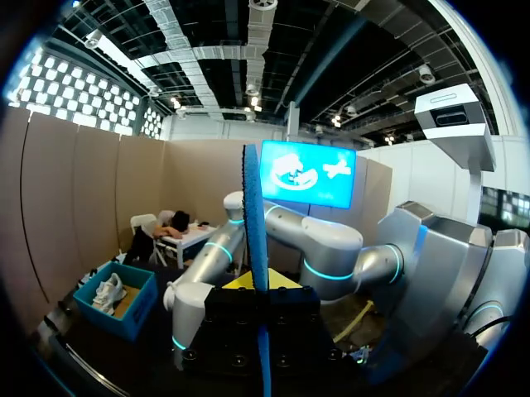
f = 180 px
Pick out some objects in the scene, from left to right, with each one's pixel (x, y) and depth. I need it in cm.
1. white chair: [147, 222], 198.6 cm
2. white table: [195, 236], 178.4 cm
3. large display screen: [322, 175], 178.4 cm

